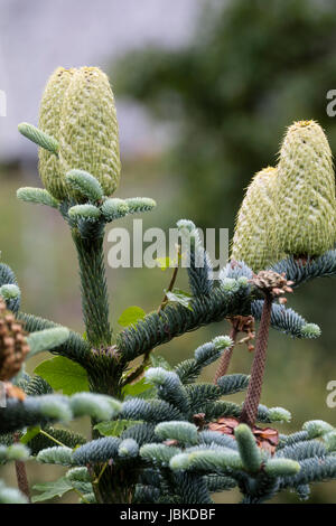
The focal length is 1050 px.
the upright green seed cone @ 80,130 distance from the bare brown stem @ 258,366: 11 inches
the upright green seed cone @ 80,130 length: 5 inches
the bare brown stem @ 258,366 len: 5 inches
